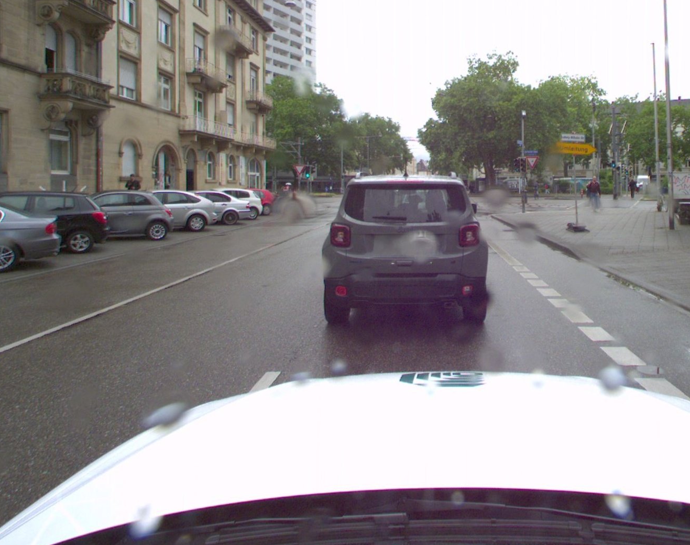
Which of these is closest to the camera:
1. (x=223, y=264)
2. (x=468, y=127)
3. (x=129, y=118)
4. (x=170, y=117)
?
(x=223, y=264)

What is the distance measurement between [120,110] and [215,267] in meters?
18.0

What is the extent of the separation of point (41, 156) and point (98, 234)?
29.4 feet

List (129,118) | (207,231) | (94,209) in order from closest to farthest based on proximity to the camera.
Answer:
(94,209) < (207,231) < (129,118)

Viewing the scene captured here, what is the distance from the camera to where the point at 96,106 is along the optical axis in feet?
71.0

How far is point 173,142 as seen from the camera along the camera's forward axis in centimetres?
3015

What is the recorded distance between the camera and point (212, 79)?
3461 centimetres

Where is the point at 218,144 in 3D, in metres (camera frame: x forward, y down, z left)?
(35.80, -8.82, 8.37)

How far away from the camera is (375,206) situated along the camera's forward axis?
5085 mm

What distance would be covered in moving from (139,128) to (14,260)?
1715cm

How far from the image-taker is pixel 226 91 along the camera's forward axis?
122ft

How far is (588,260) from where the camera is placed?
9.64 m

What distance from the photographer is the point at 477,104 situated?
214 ft

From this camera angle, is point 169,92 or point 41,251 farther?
point 169,92

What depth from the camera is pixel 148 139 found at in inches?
1086

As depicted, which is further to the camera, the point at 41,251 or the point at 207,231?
the point at 207,231

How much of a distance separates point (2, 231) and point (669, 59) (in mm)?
16396

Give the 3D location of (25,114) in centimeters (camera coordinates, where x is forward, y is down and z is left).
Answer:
(1971, -572, 1116)

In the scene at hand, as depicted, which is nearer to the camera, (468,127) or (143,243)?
(143,243)

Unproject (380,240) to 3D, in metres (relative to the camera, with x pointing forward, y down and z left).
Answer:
(5.11, -0.33, -0.38)

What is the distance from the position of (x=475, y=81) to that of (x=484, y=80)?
6.41 feet

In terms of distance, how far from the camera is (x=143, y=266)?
38.4ft

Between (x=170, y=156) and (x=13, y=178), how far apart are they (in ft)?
37.8
